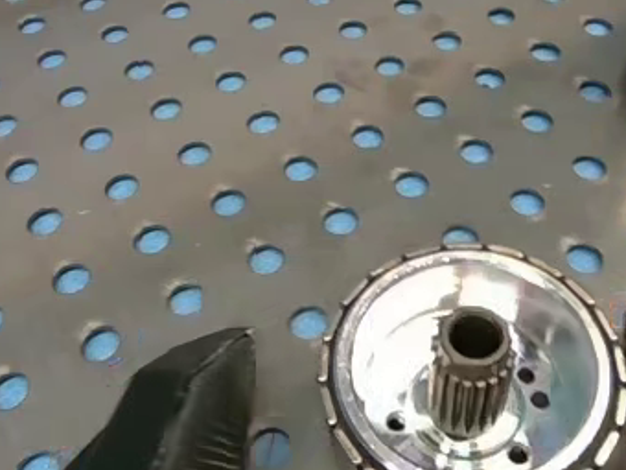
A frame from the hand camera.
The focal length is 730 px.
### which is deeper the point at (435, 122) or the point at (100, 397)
point at (435, 122)

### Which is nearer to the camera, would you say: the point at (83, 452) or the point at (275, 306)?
point at (83, 452)

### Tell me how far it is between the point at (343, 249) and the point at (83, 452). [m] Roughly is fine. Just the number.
0.07

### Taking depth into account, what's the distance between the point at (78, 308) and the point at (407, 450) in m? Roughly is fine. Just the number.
0.07

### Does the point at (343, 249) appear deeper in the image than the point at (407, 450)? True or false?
True.

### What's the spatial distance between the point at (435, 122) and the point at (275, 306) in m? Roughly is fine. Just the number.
0.05

